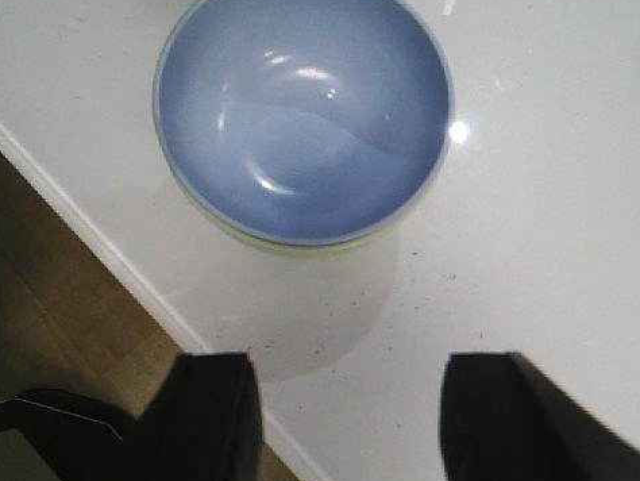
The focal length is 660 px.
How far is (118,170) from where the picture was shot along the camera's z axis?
14.28 inches

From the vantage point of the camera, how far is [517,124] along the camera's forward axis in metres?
0.381

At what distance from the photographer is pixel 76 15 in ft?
1.305

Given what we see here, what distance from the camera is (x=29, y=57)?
0.386m

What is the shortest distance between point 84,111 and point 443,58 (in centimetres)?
20.2

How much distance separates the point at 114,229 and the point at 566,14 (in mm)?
301

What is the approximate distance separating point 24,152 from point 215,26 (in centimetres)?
13.2

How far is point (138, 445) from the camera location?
88mm

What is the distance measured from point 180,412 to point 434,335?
25.4 centimetres

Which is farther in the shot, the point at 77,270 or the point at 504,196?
the point at 77,270

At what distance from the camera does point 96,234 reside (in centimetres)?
35.0

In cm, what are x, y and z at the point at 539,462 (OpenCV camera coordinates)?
(2.8, 2.8, 8.4)

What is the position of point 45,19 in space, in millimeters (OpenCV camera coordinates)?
(-162, -130, 396)

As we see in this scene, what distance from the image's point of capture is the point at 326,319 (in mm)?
336

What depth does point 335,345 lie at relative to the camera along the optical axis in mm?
331

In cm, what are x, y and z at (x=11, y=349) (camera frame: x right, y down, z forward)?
(-53.3, 18.8, 117.7)

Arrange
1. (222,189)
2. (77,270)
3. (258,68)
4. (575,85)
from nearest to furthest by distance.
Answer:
(222,189), (258,68), (575,85), (77,270)

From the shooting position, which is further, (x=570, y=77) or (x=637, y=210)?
(x=570, y=77)

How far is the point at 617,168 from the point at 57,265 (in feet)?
3.537

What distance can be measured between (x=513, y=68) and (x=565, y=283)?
0.444ft

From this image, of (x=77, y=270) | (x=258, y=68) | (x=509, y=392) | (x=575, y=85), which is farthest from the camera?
(x=77, y=270)

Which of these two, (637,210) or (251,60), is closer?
(251,60)

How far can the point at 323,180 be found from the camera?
0.348 metres
